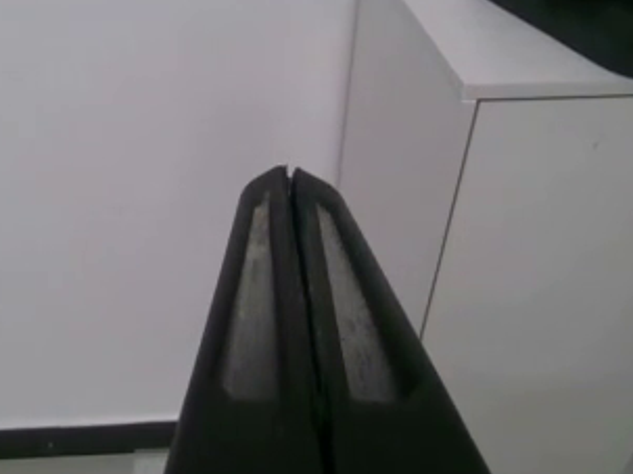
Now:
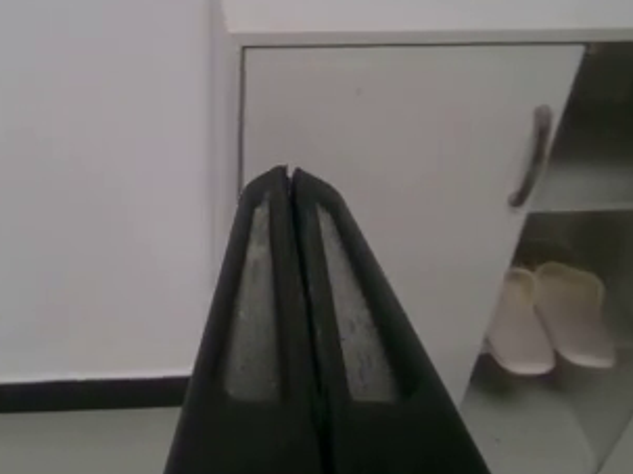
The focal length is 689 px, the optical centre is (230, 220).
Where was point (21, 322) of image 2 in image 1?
[114, 365]
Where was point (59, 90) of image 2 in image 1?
[176, 125]
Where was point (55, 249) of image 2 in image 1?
[156, 290]
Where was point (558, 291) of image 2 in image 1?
out of view
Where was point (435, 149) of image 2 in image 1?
out of view
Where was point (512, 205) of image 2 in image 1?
out of view
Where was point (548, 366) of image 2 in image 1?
out of view
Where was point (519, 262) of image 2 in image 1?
out of view
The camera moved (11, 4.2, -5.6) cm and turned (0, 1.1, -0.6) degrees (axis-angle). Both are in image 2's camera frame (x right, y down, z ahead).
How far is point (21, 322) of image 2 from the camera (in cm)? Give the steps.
In image 1: (114, 365)
Lens distortion: small
With the camera's turn undone = (114, 365) rotated by (0, -1.1, 0.6) degrees = (99, 364)
Disparity in x = 99 - 21 = 78 px
Pixels from centre = 99 - 230 = -131 px
Depth = (focal length × move right - pixels from centre × move ahead) / disparity = (689 × 11 - (-131) × (-5.6)) / 78 = (7579 - 733.6) / 78 = 6845.4 / 78 = 87.8 cm
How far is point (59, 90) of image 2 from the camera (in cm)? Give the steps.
In image 1: (176, 125)
Lens distortion: small
With the camera's turn undone = (176, 125) rotated by (0, -1.1, 0.6) degrees = (164, 124)
Disparity in x = 164 - 59 = 105 px
Pixels from centre = 164 - 230 = -66 px
Depth = (focal length × move right - pixels from centre × move ahead) / disparity = (689 × 11 - (-66) × (-5.6)) / 105 = (7579 - 369.6) / 105 = 7209.4 / 105 = 68.7 cm
